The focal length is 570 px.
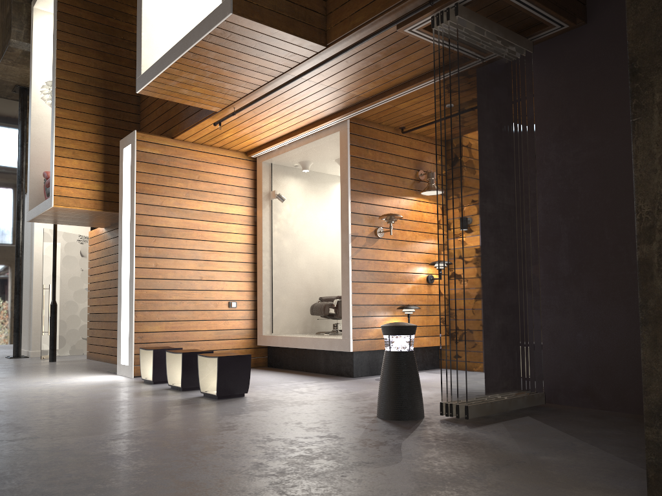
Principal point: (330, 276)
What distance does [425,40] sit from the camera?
4711mm

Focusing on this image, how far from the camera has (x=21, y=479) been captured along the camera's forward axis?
2706 mm

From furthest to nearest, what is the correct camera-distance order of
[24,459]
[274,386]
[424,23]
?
[274,386] > [424,23] > [24,459]

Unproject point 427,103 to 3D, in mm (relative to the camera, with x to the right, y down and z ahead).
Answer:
(1066, -1910, 6316)

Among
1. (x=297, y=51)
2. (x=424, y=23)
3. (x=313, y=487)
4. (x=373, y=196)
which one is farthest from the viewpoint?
(x=373, y=196)

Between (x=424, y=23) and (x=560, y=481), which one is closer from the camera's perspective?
(x=560, y=481)

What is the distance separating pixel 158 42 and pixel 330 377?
415 cm

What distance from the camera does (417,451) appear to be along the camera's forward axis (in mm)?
3159

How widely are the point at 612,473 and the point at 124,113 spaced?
25.6ft

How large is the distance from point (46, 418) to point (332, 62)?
3837 mm

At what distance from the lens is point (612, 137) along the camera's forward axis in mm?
4404

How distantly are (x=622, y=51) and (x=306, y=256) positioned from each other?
509 cm

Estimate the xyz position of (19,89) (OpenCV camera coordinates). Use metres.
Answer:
(-5.91, -3.55, 10.85)

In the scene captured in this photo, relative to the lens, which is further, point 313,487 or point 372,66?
point 372,66

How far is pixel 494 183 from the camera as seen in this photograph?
14.1ft

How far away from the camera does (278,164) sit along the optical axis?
827 centimetres

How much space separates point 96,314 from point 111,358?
107 centimetres

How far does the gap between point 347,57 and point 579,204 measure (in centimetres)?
239

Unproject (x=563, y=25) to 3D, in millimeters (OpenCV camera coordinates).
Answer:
(1820, -1968, 4483)

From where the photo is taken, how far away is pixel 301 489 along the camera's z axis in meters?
2.51

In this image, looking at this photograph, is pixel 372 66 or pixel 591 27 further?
pixel 372 66

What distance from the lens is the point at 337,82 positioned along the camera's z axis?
5720 millimetres

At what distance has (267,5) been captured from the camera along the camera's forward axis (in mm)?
4590
